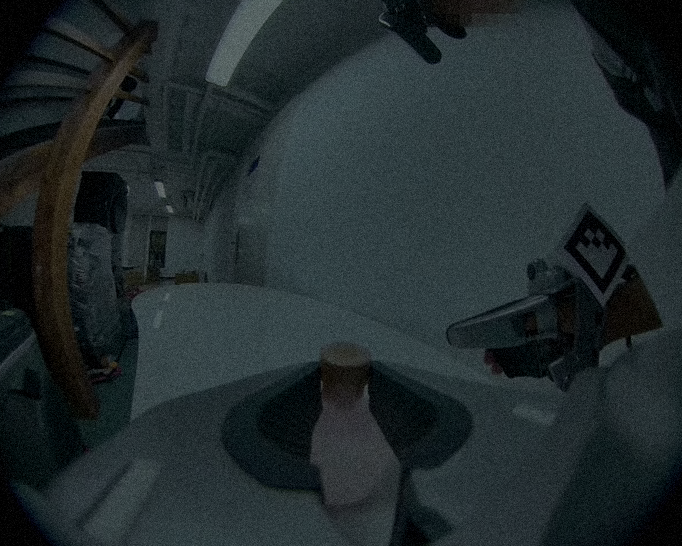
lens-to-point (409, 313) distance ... 42.2 centimeters
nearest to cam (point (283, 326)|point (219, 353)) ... point (219, 353)
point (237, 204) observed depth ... 157.2 centimeters
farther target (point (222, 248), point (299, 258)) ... point (222, 248)
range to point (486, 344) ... 12.0 centimeters
